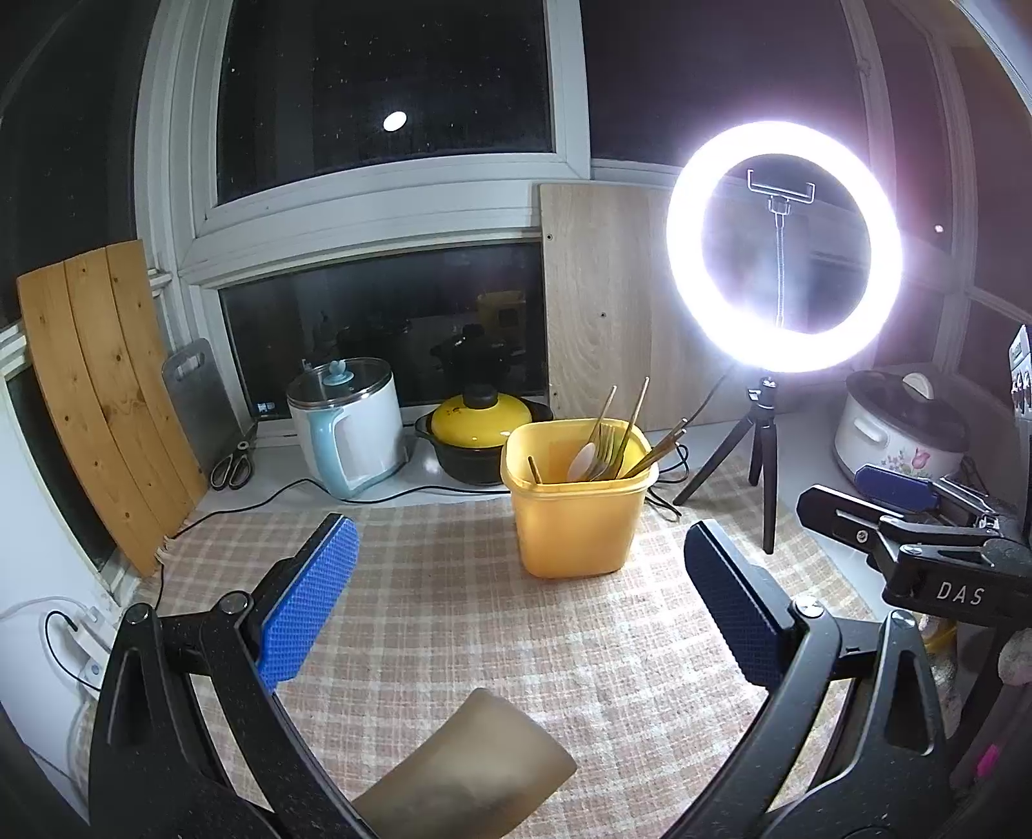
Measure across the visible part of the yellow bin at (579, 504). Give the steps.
Physical size ≈ 12.3 cm
Opposite edges: (512, 502), (645, 492)
Size in pixels = √((645 - 512)² + (502 - 492)²) = 133 px
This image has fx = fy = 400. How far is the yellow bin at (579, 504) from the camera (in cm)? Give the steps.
Depth = focal length × physical size / size in pixels = 400 × 12.3 / 133 = 37.0 cm
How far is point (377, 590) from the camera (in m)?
0.392
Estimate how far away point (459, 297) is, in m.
0.665
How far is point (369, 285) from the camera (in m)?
0.633
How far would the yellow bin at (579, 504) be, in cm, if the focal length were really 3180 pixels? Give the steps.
Depth = focal length × physical size / size in pixels = 3180 × 12.3 / 133 = 294.1 cm
